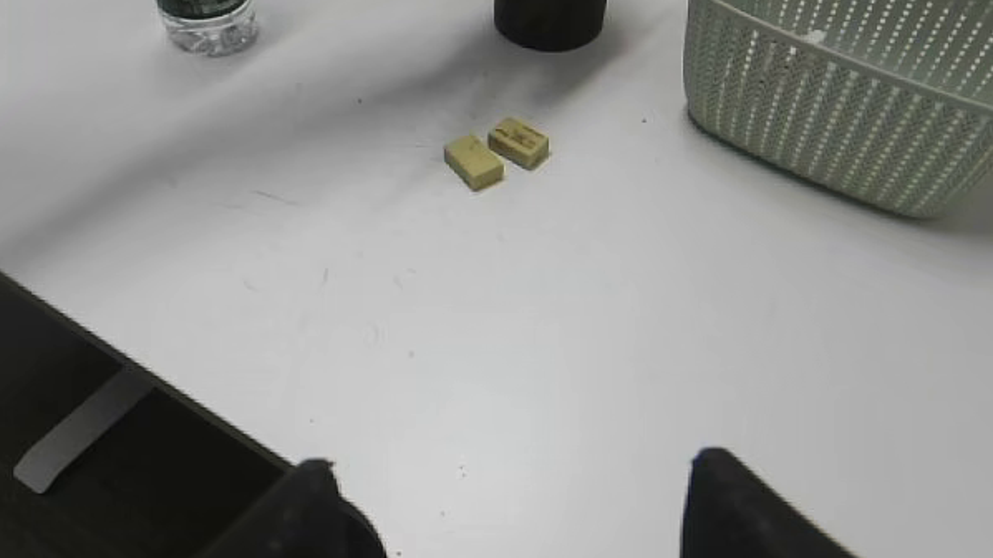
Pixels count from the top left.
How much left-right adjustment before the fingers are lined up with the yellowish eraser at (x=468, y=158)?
Left by 22mm.

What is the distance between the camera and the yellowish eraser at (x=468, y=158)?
474mm.

